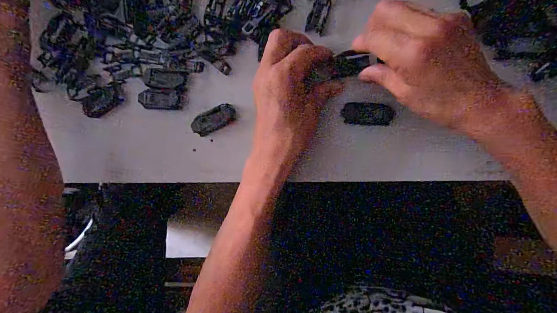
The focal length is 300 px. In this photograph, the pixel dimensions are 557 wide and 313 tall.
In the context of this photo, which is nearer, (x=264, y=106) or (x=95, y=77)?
(x=264, y=106)

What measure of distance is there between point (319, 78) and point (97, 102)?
10.14 inches

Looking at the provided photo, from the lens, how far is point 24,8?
0.313 m

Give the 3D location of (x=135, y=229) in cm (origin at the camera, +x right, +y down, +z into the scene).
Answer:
(-27.2, 14.0, 56.2)

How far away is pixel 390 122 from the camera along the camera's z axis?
303mm

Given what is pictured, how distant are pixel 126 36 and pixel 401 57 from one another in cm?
30.4

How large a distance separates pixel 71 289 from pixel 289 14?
20.03 inches

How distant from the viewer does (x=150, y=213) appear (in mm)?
585

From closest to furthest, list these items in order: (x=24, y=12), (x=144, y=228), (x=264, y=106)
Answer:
(x=264, y=106), (x=24, y=12), (x=144, y=228)

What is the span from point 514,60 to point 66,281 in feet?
2.107

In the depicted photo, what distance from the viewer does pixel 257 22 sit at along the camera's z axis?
31.1 cm

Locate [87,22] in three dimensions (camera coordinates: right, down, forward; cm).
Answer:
(-22.4, -15.7, 34.6)

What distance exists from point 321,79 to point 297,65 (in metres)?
0.039

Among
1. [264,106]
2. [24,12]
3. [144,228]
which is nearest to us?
[264,106]

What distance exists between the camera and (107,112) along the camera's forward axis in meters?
0.347

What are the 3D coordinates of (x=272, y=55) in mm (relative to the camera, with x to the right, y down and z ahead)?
(-6, -92, 269)

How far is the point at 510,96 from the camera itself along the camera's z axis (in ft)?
0.967

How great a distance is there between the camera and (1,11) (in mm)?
299

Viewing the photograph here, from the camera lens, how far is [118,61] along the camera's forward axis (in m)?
0.348

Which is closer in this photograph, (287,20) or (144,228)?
(287,20)

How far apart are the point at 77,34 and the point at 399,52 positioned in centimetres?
35.6

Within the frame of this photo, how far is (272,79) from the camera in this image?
26.3cm
